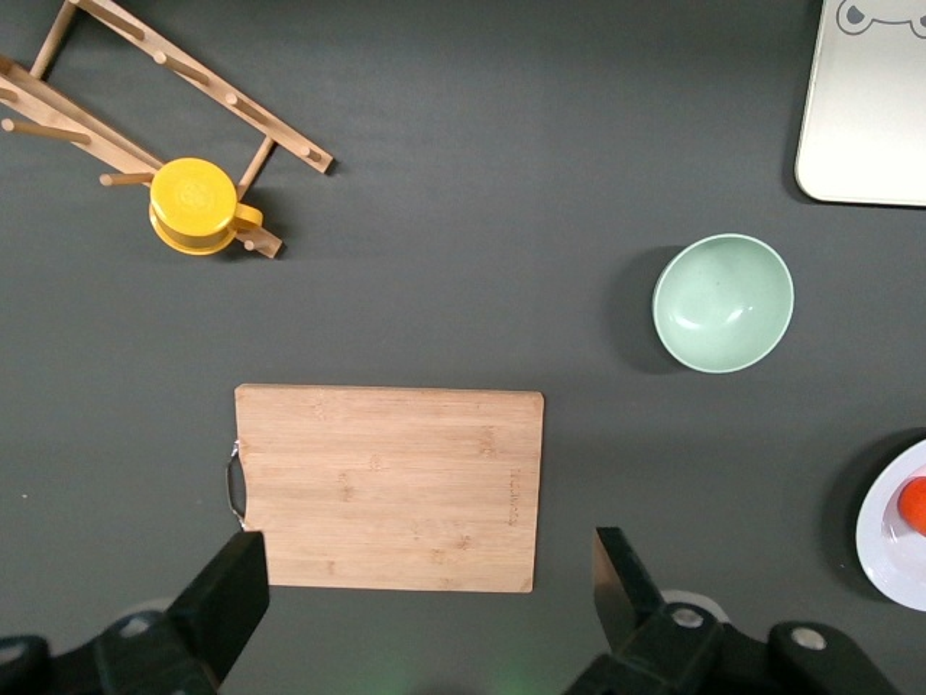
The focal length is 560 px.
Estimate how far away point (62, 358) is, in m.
0.605
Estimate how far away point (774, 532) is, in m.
0.646
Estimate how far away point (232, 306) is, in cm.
59.2
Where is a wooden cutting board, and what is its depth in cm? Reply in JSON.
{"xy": [384, 488], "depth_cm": 62.2}
